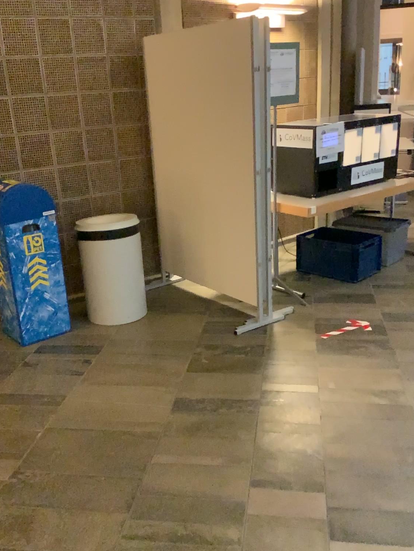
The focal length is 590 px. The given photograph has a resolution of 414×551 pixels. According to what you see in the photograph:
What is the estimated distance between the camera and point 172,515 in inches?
88.9

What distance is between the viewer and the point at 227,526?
2.19m

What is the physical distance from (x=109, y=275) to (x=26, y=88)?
56.6 inches

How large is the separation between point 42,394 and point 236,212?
5.58ft

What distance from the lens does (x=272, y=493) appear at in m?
2.35

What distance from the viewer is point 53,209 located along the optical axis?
14.1 feet

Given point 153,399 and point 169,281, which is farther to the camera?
point 169,281

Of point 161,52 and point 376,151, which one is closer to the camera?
point 161,52

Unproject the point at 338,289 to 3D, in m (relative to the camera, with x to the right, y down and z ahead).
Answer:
(1.01, 0.11, 4.56)

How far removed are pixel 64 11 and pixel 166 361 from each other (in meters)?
2.55

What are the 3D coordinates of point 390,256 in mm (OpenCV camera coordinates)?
(1550, -161, 5005)

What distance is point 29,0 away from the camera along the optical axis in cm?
397

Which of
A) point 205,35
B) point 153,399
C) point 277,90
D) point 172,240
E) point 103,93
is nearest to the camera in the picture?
point 153,399

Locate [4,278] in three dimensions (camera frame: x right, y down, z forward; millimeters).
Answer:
(-1367, 20, 3921)

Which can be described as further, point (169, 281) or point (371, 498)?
point (169, 281)

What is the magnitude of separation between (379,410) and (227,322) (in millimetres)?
1392

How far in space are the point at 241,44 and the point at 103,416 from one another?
90.0 inches

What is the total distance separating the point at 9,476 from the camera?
8.29 ft

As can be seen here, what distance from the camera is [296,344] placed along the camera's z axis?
368 cm

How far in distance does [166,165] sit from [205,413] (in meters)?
2.20

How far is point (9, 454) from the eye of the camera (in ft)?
8.82

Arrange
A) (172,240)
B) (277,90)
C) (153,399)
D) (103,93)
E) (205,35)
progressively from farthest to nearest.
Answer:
(172,240), (103,93), (277,90), (205,35), (153,399)

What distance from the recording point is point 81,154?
4.42m
